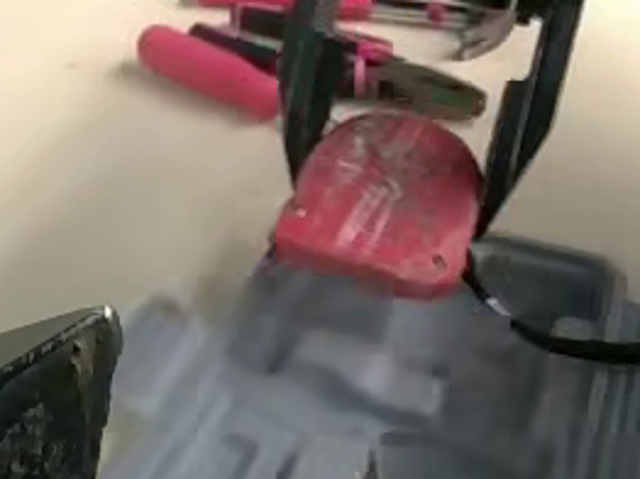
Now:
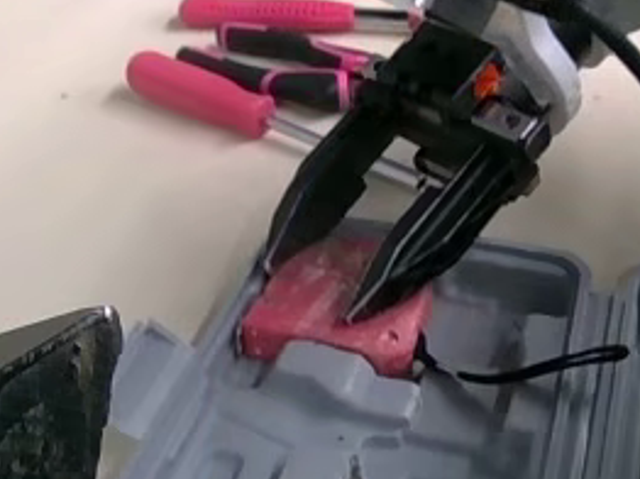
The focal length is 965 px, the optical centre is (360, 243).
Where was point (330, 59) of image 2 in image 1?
[350, 46]
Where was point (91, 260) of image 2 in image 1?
[97, 235]
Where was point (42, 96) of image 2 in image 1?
[51, 65]
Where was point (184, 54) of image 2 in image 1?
[197, 31]
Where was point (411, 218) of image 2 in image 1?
moved
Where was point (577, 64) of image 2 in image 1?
moved
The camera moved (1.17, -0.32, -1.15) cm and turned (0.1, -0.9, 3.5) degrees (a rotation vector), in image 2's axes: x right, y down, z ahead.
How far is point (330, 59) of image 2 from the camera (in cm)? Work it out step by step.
Match in image 1: (350, 46)
Lens distortion: small
Corrected for the turn = (350, 46) rotated by (-0.1, 0.9, -3.5) degrees = (353, 48)
Parallax in x = 353 − 330 = 23 px
Pixels from centre = 353 − 360 = -7 px
Depth = (focal length × move right − pixels from centre × move ahead) / parallax = (965 × 1.17 − (-7) × (-1.15)) / 23 = (1129.05 − 8.05) / 23 = 1121 / 23 = 48.7 cm
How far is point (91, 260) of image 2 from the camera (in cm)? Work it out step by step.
Match in image 1: (97, 235)
Lens distortion: small
Corrected for the turn = (97, 235) rotated by (-0.1, 0.9, -3.5) degrees = (113, 252)
Parallax in x = 113 − 91 = 22 px
Pixels from centre = 113 − 360 = -247 px
Depth = (focal length × move right − pixels from centre × move ahead) / parallax = (965 × 1.17 − (-247) × (-1.15)) / 22 = (1129.05 − 284.05) / 22 = 845 / 22 = 38.4 cm
